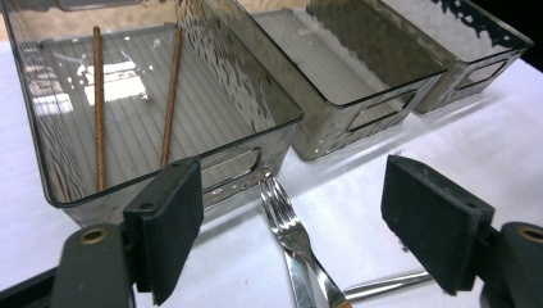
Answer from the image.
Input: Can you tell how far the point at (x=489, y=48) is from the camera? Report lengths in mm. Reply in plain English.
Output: Approximately 369 millimetres.
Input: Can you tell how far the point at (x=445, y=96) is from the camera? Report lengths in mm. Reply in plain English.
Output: Approximately 326 millimetres.
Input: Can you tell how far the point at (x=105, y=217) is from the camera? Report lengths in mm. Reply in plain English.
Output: Approximately 151 millimetres.
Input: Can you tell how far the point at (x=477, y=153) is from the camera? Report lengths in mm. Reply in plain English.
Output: Approximately 320 millimetres.
